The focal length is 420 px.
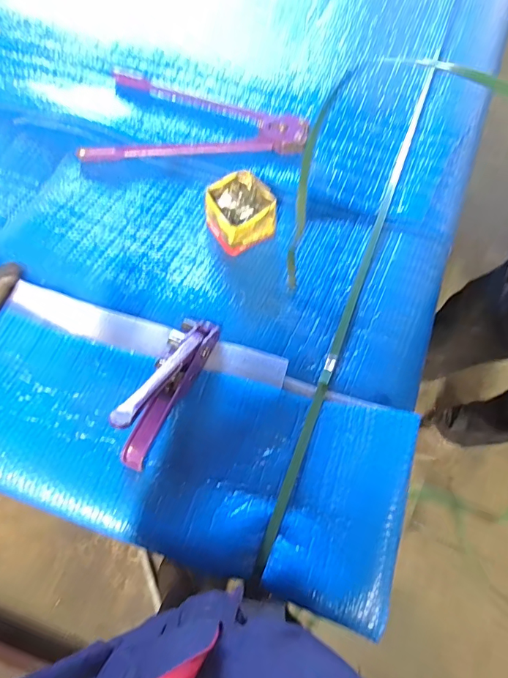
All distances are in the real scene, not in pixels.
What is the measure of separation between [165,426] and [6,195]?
592mm

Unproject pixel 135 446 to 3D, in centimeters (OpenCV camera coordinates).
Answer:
(-17.3, 15.6, 61.4)

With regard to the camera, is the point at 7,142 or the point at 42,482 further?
the point at 7,142

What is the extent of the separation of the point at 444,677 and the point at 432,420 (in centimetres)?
66.0

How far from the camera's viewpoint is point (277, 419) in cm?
67.4

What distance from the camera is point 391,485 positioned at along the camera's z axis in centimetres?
59.6

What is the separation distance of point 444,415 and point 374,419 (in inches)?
30.85

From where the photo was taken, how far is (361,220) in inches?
33.19

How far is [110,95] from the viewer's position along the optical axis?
945 millimetres

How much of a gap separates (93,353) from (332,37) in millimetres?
970

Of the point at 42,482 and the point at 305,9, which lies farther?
the point at 305,9

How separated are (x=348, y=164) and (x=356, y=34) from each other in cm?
44.5

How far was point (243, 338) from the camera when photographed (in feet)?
2.393

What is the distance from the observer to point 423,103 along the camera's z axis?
0.959 metres

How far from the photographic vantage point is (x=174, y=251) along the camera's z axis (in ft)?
2.676

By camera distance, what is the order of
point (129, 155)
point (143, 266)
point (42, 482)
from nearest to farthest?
point (42, 482) → point (143, 266) → point (129, 155)

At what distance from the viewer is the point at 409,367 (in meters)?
0.715

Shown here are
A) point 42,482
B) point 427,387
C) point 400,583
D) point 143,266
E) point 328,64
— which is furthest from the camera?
point 427,387

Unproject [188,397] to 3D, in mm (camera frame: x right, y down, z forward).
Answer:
(-105, 94, 675)

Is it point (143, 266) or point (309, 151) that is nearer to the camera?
point (309, 151)

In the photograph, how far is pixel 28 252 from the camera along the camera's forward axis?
2.568 feet

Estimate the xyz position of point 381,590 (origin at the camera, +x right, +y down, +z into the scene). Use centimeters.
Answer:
(17.3, 34.1, 57.3)

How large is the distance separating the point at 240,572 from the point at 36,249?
2.152 feet
